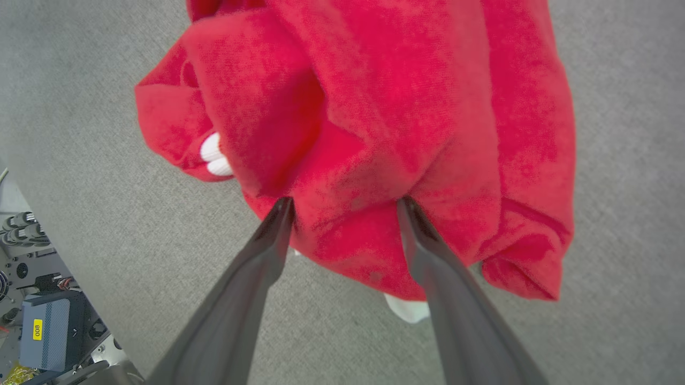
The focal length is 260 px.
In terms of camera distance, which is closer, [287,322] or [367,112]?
[367,112]

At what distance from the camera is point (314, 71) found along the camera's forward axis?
0.242 feet

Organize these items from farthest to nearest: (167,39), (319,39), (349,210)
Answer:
(167,39) > (349,210) > (319,39)

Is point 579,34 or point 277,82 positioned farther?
point 579,34

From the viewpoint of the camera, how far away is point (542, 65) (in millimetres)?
101

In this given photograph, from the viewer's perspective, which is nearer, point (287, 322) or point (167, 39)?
point (287, 322)

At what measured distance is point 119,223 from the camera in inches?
6.42

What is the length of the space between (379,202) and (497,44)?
0.264 feet

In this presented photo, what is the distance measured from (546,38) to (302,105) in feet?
0.342

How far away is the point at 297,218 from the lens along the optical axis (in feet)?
0.331

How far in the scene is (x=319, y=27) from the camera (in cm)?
7.0

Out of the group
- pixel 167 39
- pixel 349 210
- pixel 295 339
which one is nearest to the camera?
pixel 349 210

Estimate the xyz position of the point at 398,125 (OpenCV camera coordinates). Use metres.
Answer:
(0.018, -0.020, 0.080)

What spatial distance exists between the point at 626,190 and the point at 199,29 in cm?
20.2

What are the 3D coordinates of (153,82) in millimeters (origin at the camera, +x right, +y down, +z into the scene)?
(-85, -49, 116)

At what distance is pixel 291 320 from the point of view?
139 mm

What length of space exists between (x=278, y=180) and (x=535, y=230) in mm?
102

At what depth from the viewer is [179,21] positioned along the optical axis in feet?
0.538

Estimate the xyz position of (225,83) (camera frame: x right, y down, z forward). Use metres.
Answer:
(-0.031, -0.029, 0.071)

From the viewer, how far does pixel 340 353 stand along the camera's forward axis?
0.440 feet

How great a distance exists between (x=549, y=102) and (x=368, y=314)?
12.4 cm

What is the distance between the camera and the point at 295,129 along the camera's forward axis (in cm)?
8.4

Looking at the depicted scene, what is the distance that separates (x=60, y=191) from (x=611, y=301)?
0.342m
